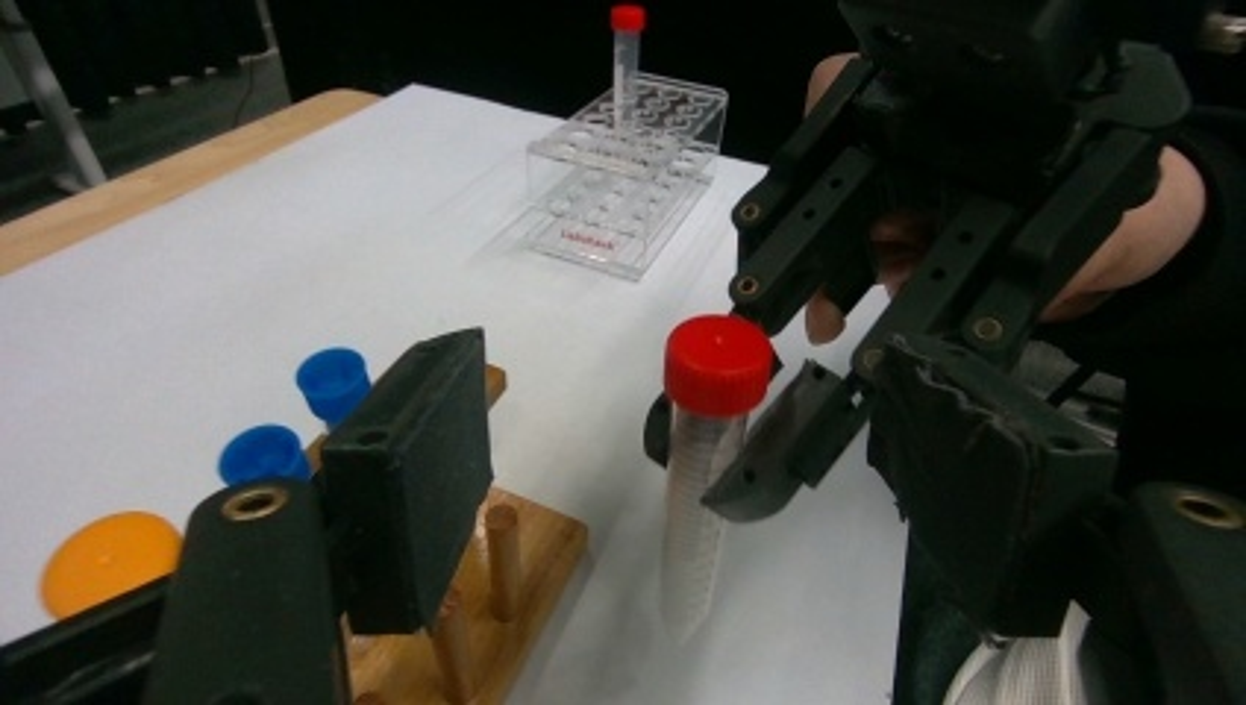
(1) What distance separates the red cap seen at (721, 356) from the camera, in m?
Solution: The red cap seen at (721, 356) appears at a camera distance of 0.122 metres.
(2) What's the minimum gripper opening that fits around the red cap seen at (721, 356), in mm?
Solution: The estimated width of the red cap seen at (721, 356) is 20 millimetres.
